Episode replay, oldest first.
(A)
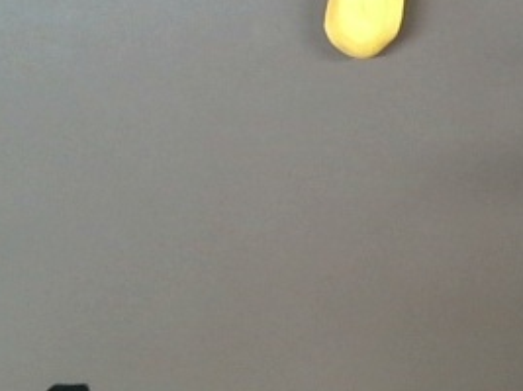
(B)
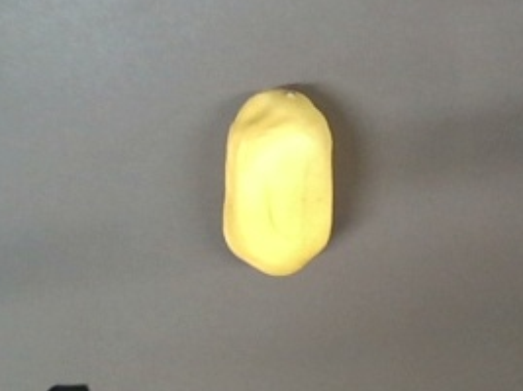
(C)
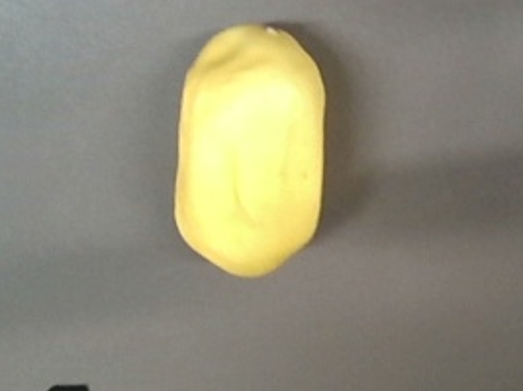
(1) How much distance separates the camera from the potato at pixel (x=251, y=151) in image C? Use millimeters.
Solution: About 254 mm.
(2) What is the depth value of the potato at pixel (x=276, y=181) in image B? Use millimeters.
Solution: About 351 mm.
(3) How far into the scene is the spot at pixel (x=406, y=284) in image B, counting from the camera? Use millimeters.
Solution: About 401 mm.
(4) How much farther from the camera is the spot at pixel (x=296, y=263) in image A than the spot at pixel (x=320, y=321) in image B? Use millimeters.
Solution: 201 mm.
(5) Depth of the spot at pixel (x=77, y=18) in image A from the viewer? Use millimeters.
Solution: About 587 mm.
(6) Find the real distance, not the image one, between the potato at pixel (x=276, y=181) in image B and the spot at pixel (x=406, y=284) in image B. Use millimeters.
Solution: About 101 mm.
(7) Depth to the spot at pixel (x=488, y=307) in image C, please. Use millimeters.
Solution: About 302 mm.
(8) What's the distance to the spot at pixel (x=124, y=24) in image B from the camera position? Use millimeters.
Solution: About 383 mm.
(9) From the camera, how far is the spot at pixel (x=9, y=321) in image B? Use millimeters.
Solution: About 433 mm.
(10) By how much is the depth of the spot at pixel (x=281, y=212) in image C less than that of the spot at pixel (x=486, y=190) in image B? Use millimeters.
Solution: 120 mm.
